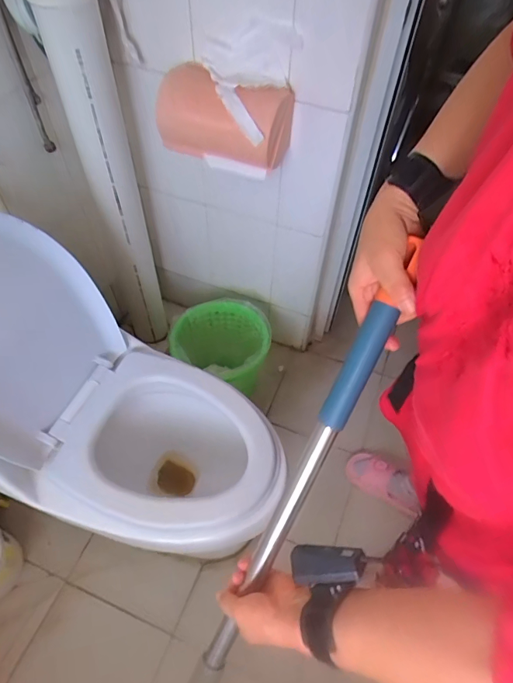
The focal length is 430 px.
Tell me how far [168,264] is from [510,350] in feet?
4.042

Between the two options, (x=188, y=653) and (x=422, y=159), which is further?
(x=188, y=653)

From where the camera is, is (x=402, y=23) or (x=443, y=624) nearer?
(x=443, y=624)

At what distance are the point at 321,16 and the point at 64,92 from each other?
0.550 m

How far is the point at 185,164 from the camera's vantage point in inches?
44.86

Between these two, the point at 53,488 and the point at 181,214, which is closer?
the point at 53,488

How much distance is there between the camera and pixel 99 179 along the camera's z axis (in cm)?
118.6

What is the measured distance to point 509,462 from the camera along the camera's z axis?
23.9 cm

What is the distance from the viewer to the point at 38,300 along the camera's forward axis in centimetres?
83.0

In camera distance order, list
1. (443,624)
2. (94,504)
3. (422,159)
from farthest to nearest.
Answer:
(94,504) → (422,159) → (443,624)

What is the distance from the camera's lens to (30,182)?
0.955 metres

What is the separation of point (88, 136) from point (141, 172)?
0.143 m

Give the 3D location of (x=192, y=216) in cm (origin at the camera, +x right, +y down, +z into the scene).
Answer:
(-19.1, -37.0, 129.6)

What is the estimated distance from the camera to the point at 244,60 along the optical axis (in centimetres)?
85.5

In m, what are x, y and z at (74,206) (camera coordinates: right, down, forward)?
(-0.448, -0.331, 1.067)

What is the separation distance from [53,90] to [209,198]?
1.247 ft

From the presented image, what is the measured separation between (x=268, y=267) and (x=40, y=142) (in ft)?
2.157

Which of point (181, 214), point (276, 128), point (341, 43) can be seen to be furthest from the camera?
point (181, 214)

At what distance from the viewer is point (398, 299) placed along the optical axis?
416mm

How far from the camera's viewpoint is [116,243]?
1.225 metres

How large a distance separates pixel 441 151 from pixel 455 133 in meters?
0.019

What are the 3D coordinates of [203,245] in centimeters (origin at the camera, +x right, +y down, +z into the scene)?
(-17.0, -30.5, 138.7)

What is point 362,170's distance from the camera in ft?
3.416
